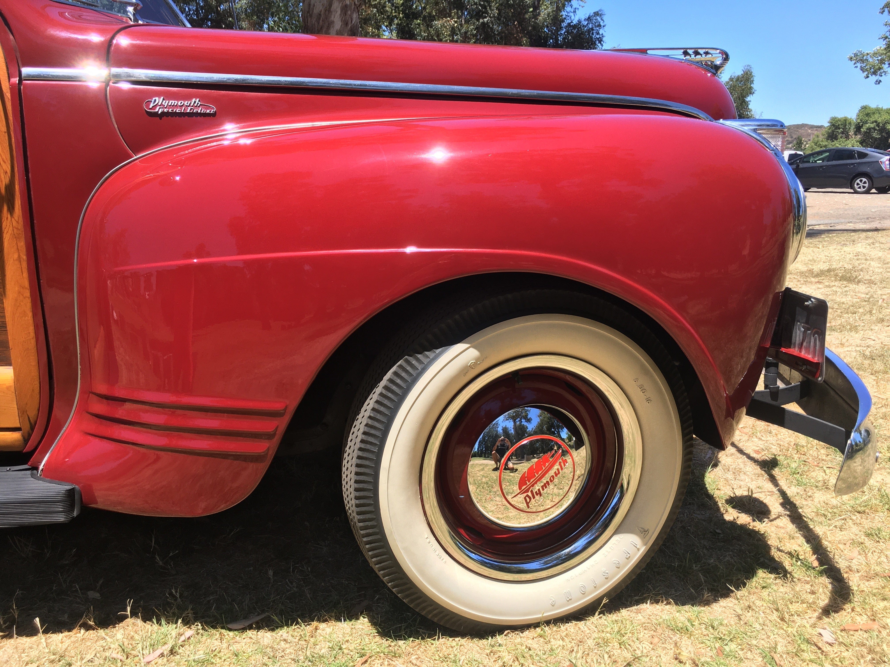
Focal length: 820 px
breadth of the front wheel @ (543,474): 0.74 metres.
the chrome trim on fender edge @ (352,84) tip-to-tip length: 1.50 metres.
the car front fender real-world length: 1.43 metres.
